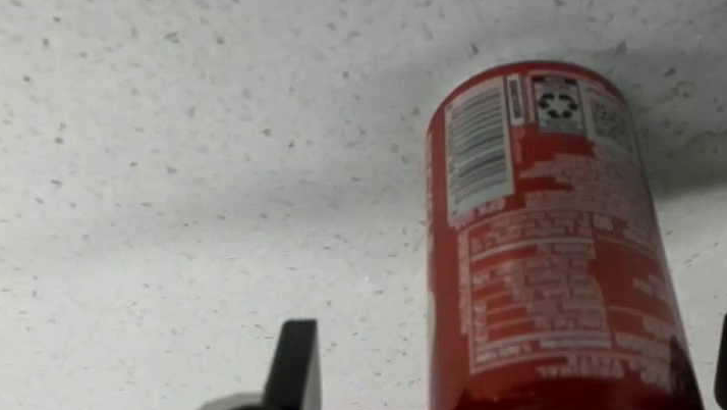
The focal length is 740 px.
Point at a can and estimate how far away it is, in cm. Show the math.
Location: (549, 258)
Opposite edges: (428, 297), (670, 277)
Size in the image = √((670 - 428)² + (297 - 277)²) = 243 px
Real size ≈ 5.3 cm
Distance = focal length · real size / size in the image = 740 · 5.3 / 243 = 16.1 cm
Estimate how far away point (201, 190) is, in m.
0.240
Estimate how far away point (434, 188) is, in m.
0.190
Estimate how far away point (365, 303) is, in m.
0.291
